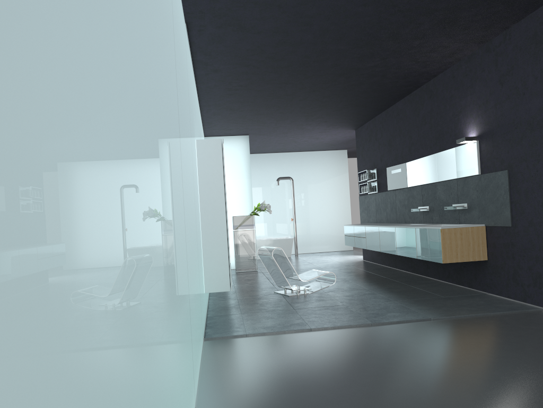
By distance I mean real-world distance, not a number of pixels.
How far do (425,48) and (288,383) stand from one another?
5449 mm

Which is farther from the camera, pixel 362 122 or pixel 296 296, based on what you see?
pixel 362 122

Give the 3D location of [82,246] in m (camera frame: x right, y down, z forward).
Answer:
(-0.35, 0.06, 0.88)

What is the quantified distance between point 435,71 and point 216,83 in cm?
386

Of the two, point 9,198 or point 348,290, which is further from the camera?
point 348,290

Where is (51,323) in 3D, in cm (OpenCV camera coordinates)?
(-32, 16, 70)

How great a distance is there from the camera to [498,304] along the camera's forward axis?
21.3 feet

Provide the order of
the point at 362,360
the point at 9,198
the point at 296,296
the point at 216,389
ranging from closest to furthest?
the point at 9,198 < the point at 216,389 < the point at 362,360 < the point at 296,296

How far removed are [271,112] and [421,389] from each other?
26.4ft

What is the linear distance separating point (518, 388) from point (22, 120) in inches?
155

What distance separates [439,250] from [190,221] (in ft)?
14.9

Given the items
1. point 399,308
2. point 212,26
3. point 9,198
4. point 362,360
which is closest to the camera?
point 9,198

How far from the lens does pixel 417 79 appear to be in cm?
877

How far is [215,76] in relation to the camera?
25.7 feet

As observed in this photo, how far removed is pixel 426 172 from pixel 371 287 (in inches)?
98.8

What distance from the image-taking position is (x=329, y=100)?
9.91 metres

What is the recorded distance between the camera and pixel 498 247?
701 cm

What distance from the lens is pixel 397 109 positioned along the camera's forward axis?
34.5 ft

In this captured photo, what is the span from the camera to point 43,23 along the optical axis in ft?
2.41

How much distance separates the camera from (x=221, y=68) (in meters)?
7.43

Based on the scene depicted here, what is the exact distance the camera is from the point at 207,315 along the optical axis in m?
6.97

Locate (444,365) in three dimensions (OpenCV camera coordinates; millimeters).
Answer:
(1535, 1341, 4169)
